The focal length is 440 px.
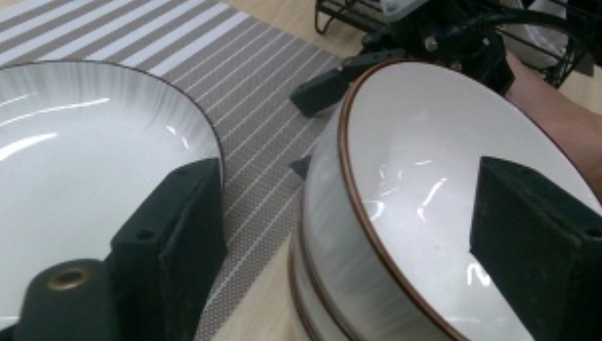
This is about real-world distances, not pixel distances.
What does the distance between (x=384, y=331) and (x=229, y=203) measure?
15.9 cm

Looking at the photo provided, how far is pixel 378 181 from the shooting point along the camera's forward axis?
180mm

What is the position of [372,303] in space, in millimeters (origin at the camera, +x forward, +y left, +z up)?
(123, -20, -37)

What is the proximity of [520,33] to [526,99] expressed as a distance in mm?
99

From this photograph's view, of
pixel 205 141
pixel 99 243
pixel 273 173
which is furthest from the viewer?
pixel 273 173

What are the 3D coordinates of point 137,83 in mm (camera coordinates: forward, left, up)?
(279, 105, 56)

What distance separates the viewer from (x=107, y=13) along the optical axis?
1.210 feet

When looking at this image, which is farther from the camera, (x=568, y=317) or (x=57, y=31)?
(x=57, y=31)

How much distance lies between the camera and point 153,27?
1.197 ft

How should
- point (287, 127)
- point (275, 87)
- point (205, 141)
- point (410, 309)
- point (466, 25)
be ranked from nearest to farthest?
point (410, 309)
point (466, 25)
point (205, 141)
point (287, 127)
point (275, 87)

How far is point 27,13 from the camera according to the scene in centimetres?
35.2

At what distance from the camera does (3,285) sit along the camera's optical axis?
0.705 ft

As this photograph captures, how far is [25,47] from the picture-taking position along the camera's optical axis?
0.326 m

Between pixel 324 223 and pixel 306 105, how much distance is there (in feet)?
0.622

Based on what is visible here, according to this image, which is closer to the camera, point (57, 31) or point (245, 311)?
point (245, 311)

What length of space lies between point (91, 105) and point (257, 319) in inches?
6.83

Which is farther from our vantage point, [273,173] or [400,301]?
[273,173]

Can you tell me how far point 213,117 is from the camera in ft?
1.013

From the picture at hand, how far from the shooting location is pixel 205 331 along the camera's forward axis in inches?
8.50

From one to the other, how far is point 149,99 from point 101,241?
0.095m

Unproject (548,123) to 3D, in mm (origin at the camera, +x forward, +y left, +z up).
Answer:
(247, -143, 27)

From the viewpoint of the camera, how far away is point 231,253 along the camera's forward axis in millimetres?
244

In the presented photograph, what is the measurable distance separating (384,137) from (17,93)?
0.229 m
